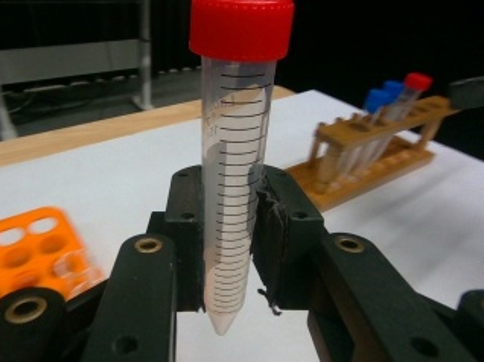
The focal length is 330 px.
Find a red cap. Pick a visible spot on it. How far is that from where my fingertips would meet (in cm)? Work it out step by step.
Where the fingertips would meet: pixel (228, 202), depth ≈ 11.2 cm
Red cap: pixel (241, 28), depth ≈ 6.1 cm
Ahead = object depth - fingertip depth = 6.1 - 11.2 = -5.1 cm
Right of the fingertips ≈ -0.2 cm
Down from the fingertips ≈ -3.6 cm
Distance = sqrt(ahead^2 + right^2 + down^2) = sqrt((-5.1)^2 + (-0.2)^2 + (-3.6)^2) = 6.2 cm
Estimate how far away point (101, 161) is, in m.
0.39
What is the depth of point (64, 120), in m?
1.76
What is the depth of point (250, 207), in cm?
8.8
